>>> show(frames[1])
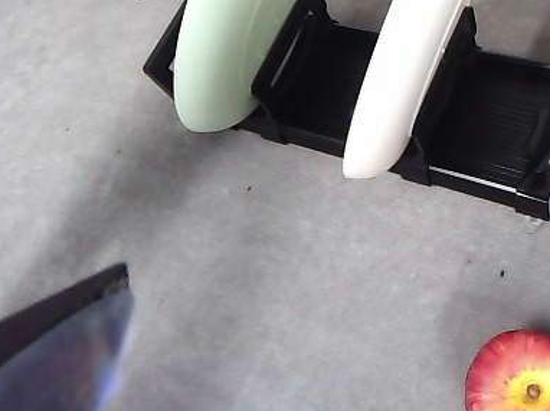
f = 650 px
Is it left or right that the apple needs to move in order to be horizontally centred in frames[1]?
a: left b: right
a
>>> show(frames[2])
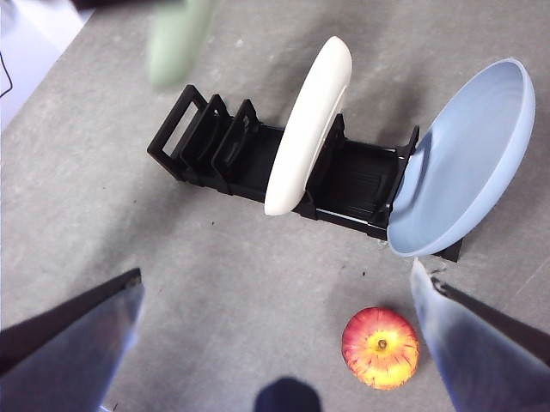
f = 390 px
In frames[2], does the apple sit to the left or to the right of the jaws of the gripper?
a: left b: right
b
